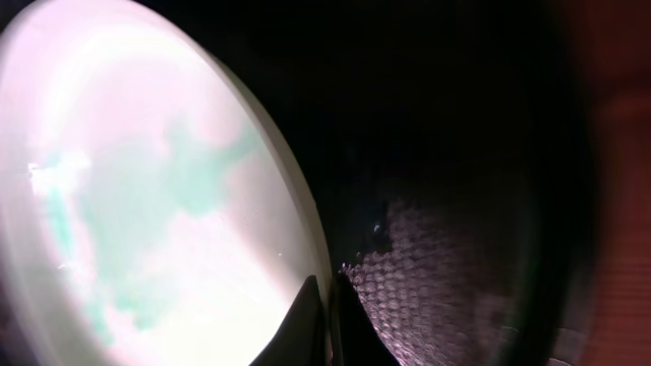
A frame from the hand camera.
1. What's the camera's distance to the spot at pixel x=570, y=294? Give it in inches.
Its depth is about 5.4 inches.
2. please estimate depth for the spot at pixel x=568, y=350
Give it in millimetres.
Roughly 139 millimetres.
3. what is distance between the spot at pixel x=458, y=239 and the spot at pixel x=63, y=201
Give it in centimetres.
It comes to 17.1 centimetres.
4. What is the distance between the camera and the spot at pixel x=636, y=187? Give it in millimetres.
It's 128 millimetres away.
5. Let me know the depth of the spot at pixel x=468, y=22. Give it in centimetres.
It's 13.0 centimetres away.
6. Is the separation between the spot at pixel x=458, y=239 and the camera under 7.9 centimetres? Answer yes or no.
no
